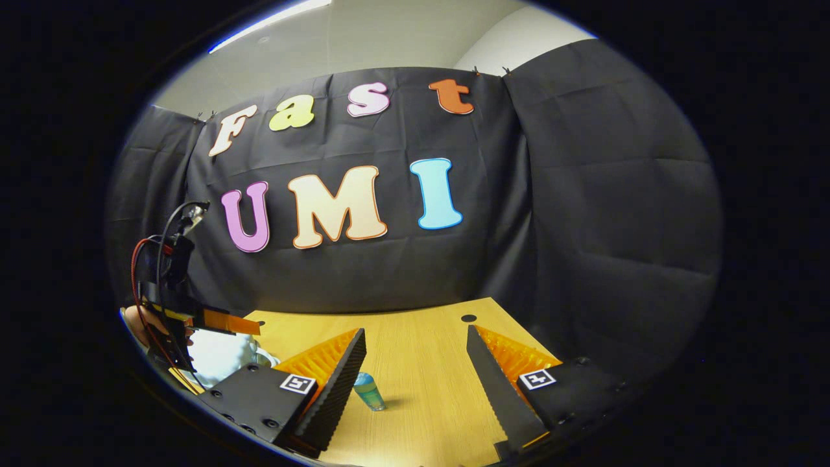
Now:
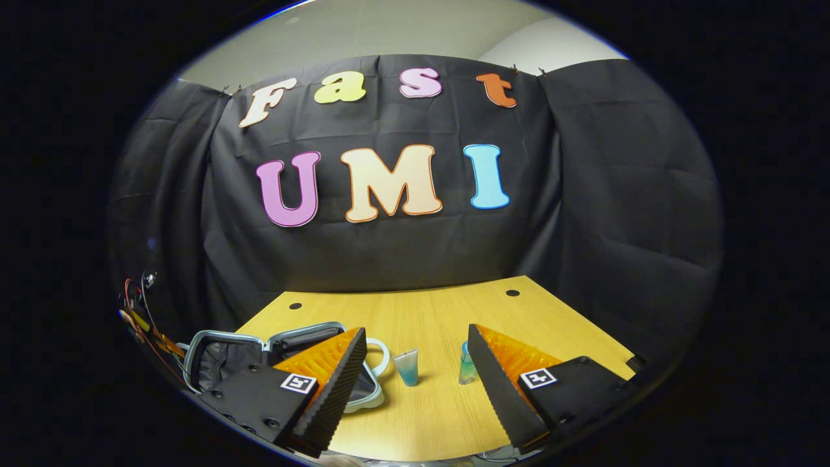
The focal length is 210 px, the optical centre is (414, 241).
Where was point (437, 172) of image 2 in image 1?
[381, 193]
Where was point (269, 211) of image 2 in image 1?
[233, 237]
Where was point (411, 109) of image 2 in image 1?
[357, 129]
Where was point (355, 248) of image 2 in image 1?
[305, 273]
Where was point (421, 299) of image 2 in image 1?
[369, 324]
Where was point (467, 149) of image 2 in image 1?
[414, 166]
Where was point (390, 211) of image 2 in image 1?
[334, 237]
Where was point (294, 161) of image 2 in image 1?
[248, 191]
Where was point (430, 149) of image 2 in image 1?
[374, 170]
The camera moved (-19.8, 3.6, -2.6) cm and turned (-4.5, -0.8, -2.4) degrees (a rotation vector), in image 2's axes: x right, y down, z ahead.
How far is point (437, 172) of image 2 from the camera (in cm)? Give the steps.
Match in image 1: (381, 193)
Lens distortion: too large to triangulate
Depth ≈ 79.8 cm
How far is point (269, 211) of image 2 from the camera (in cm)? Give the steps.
Match in image 1: (233, 237)
Lens distortion: too large to triangulate
Depth ≈ 71.1 cm
